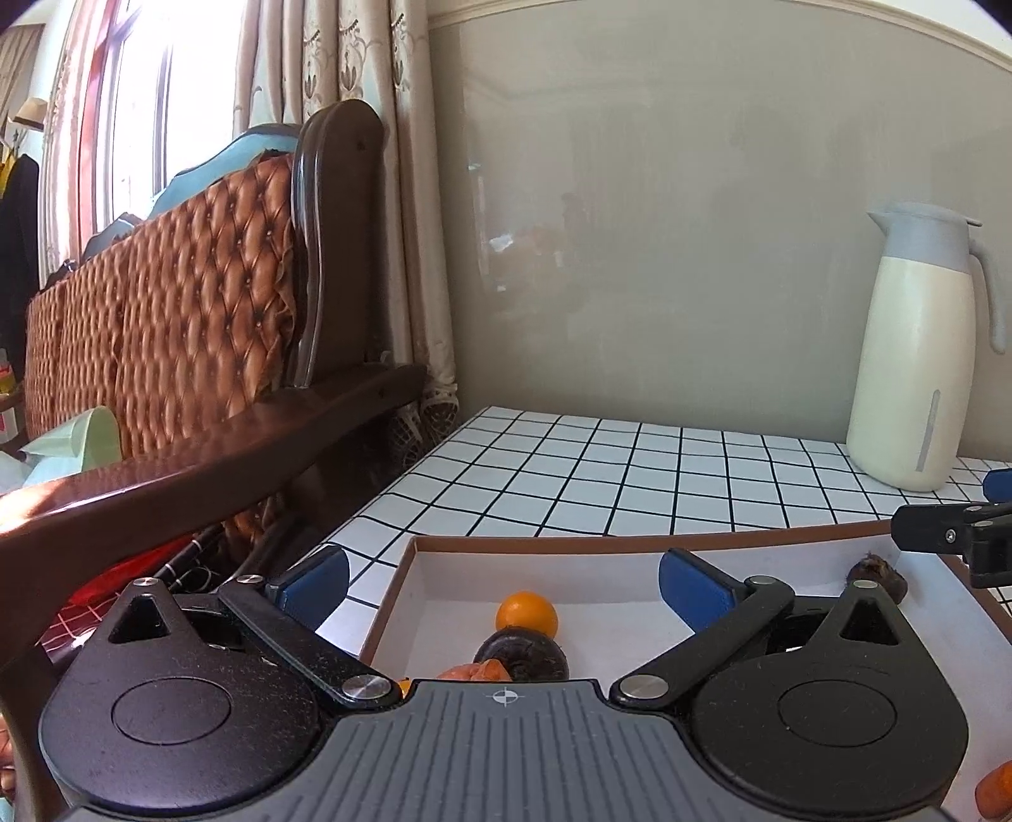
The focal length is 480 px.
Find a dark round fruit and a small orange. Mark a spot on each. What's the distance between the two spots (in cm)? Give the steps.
Dark round fruit: at (525, 652), depth ≈ 19.2 cm
Small orange: at (525, 609), depth ≈ 22.4 cm
Offset across the image ≈ 0.9 cm
Depth offset = 22.4 − 19.2 = 3.2 cm
Distance = √(offset across the image² + depth offset²) = √(0.9² + 3.2²) = 3.3 cm
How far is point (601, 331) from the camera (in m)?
0.549
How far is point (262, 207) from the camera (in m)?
0.451
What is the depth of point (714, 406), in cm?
52.6
